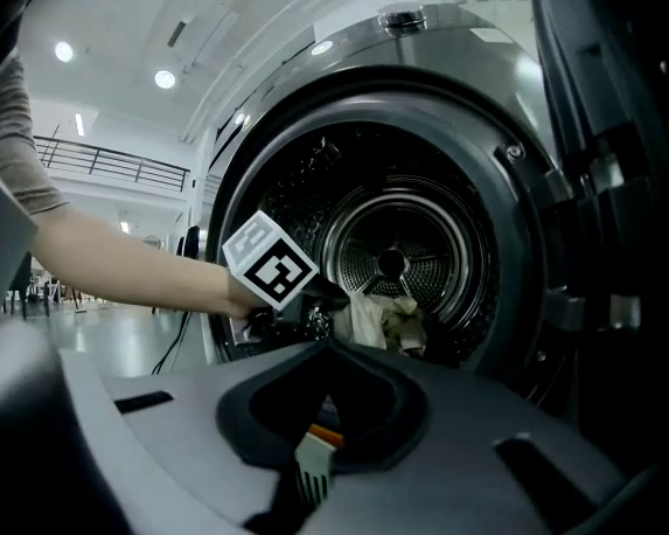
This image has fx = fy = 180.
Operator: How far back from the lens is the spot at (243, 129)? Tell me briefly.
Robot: From the lens, the spot at (243, 129) is about 22.6 centimeters away.
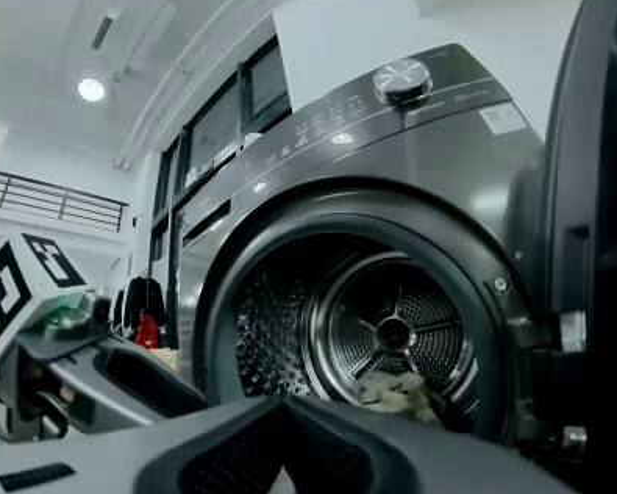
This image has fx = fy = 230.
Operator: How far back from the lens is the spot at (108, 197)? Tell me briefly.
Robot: From the lens, the spot at (108, 197) is about 395.1 centimeters away.
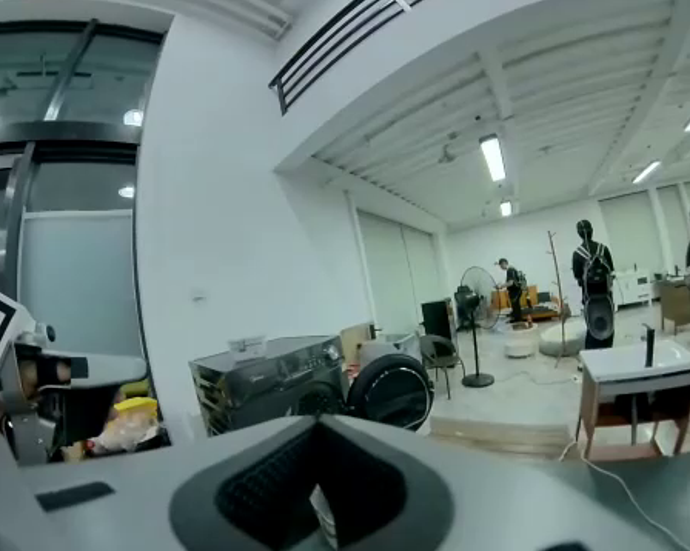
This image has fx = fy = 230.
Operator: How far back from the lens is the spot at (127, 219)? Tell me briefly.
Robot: From the lens, the spot at (127, 219) is about 130.6 centimeters away.
